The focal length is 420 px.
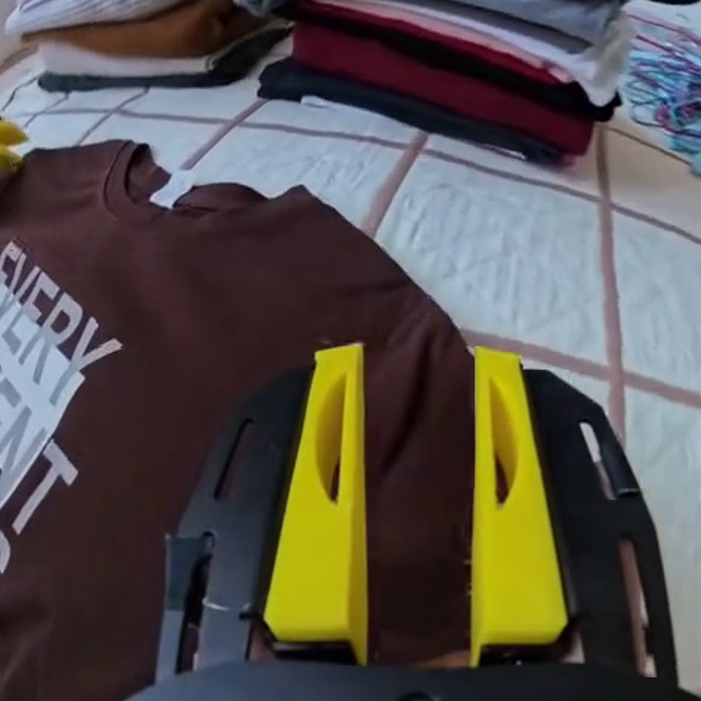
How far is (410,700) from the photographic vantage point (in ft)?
0.14

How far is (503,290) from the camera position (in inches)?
10.43

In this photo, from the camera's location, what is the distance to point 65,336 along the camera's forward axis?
0.24 meters

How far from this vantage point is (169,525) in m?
0.18

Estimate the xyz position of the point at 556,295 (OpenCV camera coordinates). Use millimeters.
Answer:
(140, -42, 263)

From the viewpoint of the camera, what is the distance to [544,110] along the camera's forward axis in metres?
0.30

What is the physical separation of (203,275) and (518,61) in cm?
28.8

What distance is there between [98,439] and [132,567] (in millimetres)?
72

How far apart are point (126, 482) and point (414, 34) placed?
390 mm

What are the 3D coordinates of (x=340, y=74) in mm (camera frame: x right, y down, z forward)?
(-20, -272, 370)

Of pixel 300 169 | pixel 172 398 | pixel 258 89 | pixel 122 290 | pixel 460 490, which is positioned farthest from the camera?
pixel 258 89

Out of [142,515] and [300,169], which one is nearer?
[142,515]

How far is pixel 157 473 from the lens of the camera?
197 millimetres

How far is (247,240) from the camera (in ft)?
0.92

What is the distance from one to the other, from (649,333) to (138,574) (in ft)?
1.14

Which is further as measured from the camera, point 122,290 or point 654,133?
point 654,133

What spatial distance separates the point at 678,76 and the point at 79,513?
0.89 m

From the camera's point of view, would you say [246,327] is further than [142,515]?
Yes

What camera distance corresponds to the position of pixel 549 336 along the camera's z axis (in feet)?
0.80

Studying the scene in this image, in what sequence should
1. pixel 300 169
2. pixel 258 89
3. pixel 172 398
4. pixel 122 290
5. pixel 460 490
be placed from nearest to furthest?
pixel 460 490, pixel 172 398, pixel 122 290, pixel 300 169, pixel 258 89

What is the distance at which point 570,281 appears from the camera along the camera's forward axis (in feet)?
0.89

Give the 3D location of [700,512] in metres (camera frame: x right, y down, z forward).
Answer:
(0.206, 0.092, 0.176)

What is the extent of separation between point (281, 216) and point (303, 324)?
97 mm
